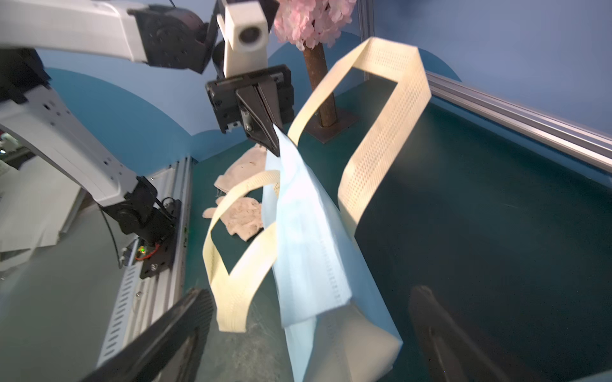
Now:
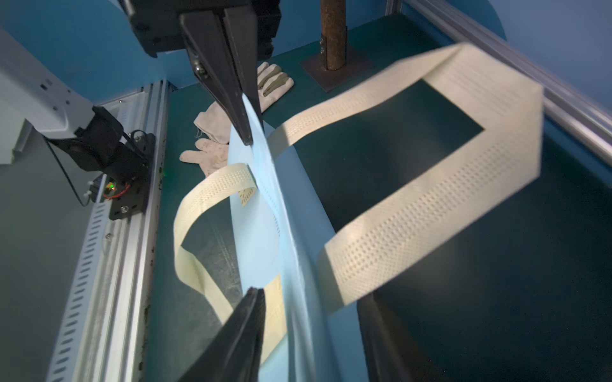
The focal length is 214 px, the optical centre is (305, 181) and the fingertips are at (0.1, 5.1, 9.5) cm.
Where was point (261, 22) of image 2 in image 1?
[281, 93]
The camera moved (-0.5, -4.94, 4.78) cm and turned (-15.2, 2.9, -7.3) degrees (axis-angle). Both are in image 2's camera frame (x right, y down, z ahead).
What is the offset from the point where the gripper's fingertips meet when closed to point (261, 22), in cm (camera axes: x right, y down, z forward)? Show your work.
In image 1: (281, 93)
Lens distortion: small, but non-square pixels can throw off triangulation
Depth by eye ≈ 15.2 cm
Right of the camera ≈ -3.1 cm
Down from the camera ≈ -10.5 cm
Offset = (right, down, depth) - fingertips = (-3.1, -10.5, 15.2) - (0.1, 5.1, 9.5) = (-3.2, -15.6, 5.7) cm
Would the fingertips close on that exact spot? no
